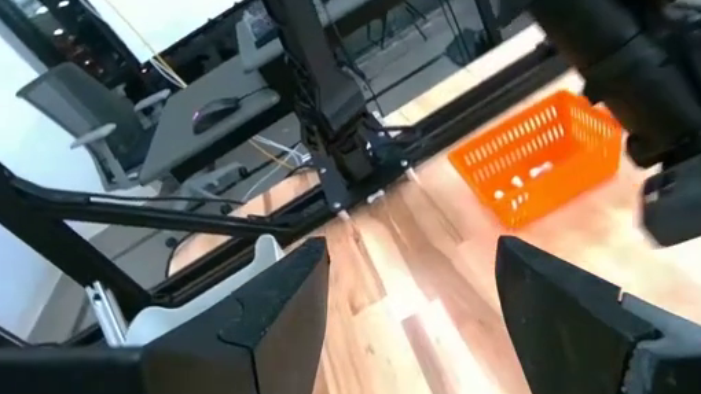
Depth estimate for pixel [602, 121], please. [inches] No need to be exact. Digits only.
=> 17
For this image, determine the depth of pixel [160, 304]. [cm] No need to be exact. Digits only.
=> 63
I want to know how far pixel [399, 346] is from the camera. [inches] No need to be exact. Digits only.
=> 16
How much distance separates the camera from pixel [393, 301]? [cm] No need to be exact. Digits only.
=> 46
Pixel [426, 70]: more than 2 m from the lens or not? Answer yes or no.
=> Yes
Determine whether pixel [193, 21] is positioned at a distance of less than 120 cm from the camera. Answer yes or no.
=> No
